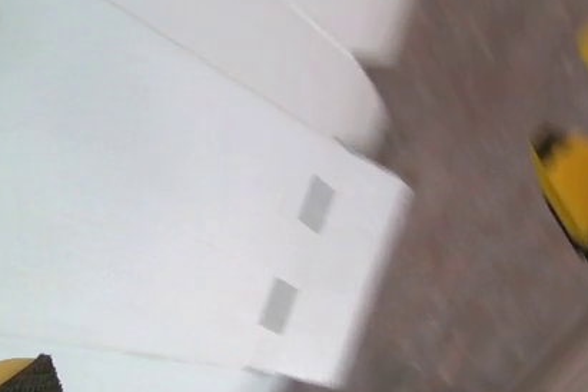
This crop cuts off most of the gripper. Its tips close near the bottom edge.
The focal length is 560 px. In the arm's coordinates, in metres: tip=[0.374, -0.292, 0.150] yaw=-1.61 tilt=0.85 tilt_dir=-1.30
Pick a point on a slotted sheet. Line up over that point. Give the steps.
Slotted sheet: pixel (118, 205)
Spot straight below the gripper: (34, 226)
Error right in the image: about 0.027 m
Error up in the image: about 0.002 m
Image right, in the arm's axes = (cos(yaw), sin(yaw)) = (cos(-1.61), sin(-1.61)) = (-0.039, -0.999)
Image up, in the arm's axes = (-sin(yaw), cos(yaw)) = (0.999, -0.039)
Move = error right * image right + error up * image up = 0.027 * (-0.039, -0.999) + 0.002 * (0.999, -0.039) = (0.001, -0.027) m
Goal = tip + move = (0.374, -0.292) + (0.001, -0.027) = (0.375, -0.319) m
Length of the move = sqrt(0.001^2 + (-0.027)^2) = 0.027 m
Lined up before moving (within 0.02 m)? 0.027 >= 0.02, so no
